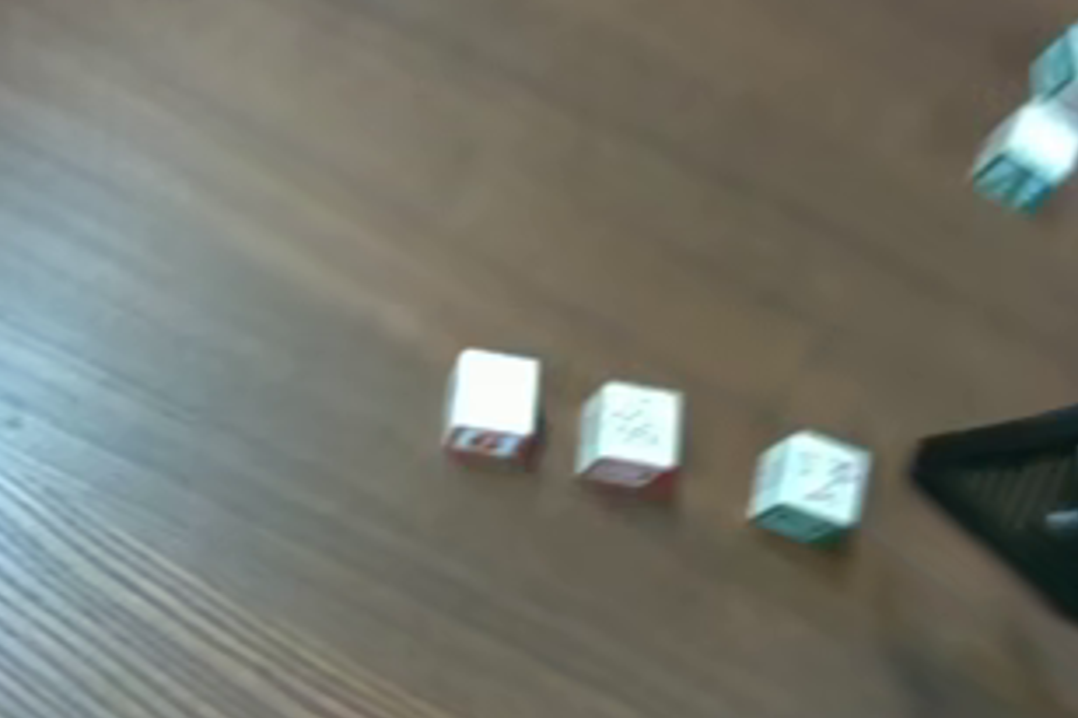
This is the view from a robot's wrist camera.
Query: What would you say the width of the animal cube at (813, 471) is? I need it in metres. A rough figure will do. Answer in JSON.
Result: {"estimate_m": 0.04}
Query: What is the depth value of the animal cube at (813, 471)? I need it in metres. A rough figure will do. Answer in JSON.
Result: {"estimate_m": 0.43}
